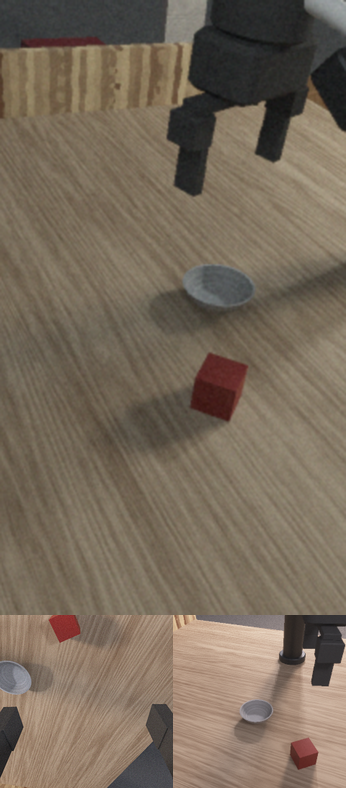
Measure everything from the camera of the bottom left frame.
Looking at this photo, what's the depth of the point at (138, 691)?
Roughly 0.376m from the viewpoint.

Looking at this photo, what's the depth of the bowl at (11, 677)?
Roughly 0.335m from the viewpoint.

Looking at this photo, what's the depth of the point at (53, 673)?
Roughly 0.338m from the viewpoint.

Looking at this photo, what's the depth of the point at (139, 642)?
Roughly 0.305m from the viewpoint.

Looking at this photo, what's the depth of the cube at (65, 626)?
Roughly 0.246m from the viewpoint.

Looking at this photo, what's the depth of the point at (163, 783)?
Roughly 2.121m from the viewpoint.

